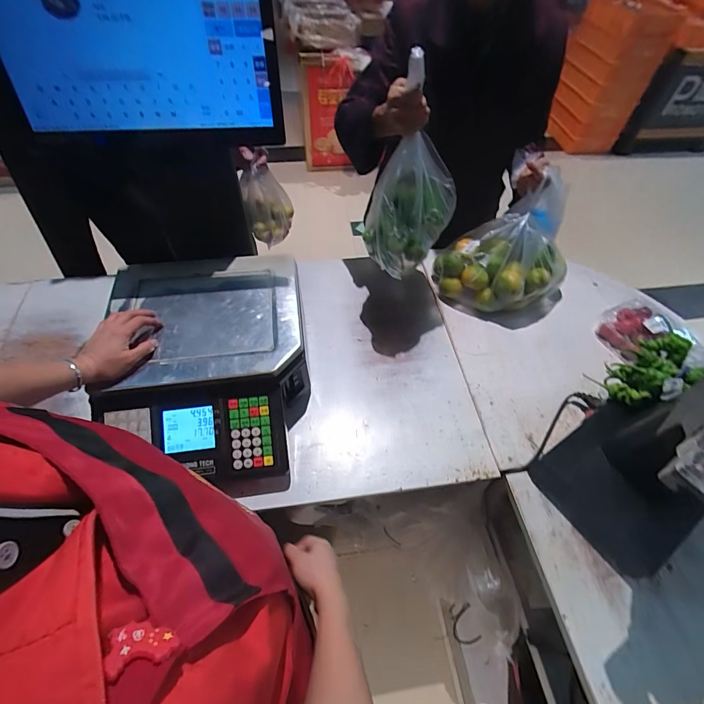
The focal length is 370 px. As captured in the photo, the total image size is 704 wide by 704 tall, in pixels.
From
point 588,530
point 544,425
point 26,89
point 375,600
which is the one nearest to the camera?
point 26,89

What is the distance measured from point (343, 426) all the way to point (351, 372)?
0.412 feet

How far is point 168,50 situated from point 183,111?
0.071 m

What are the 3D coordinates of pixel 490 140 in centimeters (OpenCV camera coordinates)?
(35.5, -54.4, 95.8)

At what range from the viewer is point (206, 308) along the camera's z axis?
69.5 centimetres

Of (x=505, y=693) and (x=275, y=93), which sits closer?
(x=275, y=93)

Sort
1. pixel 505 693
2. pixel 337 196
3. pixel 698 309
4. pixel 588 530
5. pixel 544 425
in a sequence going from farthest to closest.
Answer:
pixel 337 196 → pixel 698 309 → pixel 505 693 → pixel 544 425 → pixel 588 530

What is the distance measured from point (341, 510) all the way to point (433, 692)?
23.11 inches

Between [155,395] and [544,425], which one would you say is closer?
[155,395]

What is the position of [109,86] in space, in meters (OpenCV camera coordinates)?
(-0.337, -0.368, 0.516)

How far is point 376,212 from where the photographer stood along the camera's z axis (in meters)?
0.724

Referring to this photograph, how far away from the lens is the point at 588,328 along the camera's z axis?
86.8 centimetres

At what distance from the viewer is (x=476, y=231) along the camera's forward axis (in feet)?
2.863

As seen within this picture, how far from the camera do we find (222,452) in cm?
62.4

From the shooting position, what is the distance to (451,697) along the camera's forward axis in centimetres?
105.0

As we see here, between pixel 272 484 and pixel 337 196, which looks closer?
pixel 272 484

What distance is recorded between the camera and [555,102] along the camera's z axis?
7.353ft

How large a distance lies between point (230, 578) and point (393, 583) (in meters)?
1.181

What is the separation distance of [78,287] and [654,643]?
1307 millimetres

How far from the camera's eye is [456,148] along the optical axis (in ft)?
3.208

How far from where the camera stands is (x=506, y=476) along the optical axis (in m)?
0.680

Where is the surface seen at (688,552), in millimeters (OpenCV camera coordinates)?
(555, 331, 614)

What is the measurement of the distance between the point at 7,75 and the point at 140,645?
2.276 ft
